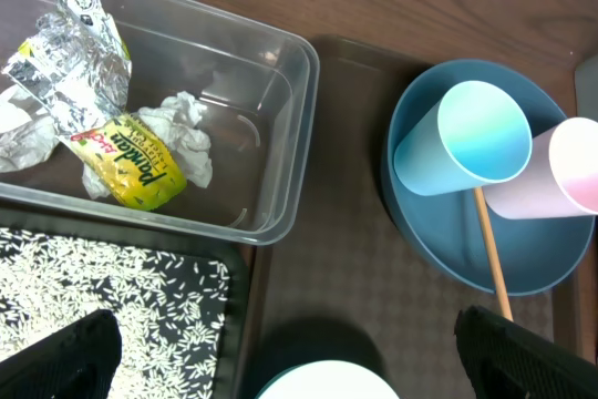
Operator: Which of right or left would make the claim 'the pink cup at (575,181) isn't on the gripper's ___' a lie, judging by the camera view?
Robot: Right.
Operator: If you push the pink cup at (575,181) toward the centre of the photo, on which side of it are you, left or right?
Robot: Right.
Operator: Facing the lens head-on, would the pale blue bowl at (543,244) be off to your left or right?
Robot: Left.
